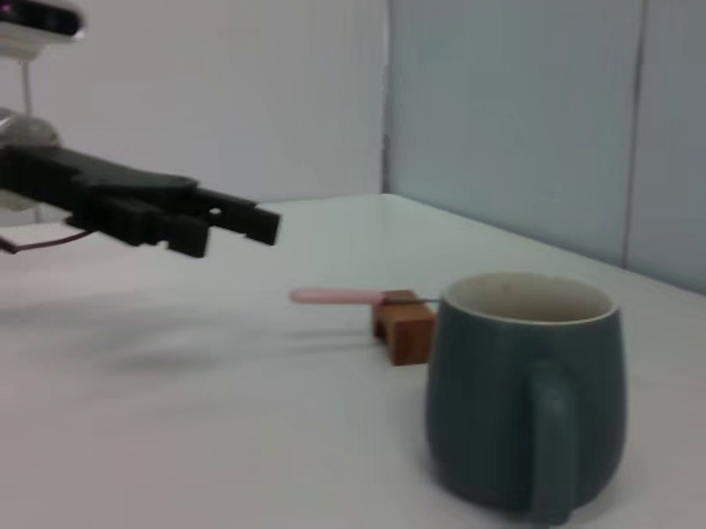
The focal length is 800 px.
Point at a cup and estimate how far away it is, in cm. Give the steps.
Position in the image: (525, 409)
Endpoints: (428, 388), (624, 407)
Span in pixels = √((624 - 428)² + (407 - 388)²) = 197 px
Real span ≈ 8.6 cm
Distance from the camera = focal length × real span / span in pixels = 800 × 8.6 / 197 = 34.9 cm
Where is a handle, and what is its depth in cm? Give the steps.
Position in the image: (552, 396)
Endpoints: (534, 444), (577, 443)
Span in pixels = √((577 - 534)² + (444 - 443)²) = 43 px
Real span ≈ 1.6 cm
Distance from the camera = focal length × real span / span in pixels = 800 × 1.6 / 43 = 29.8 cm
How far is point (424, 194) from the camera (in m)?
1.013
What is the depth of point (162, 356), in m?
0.501
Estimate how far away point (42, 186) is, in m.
0.477
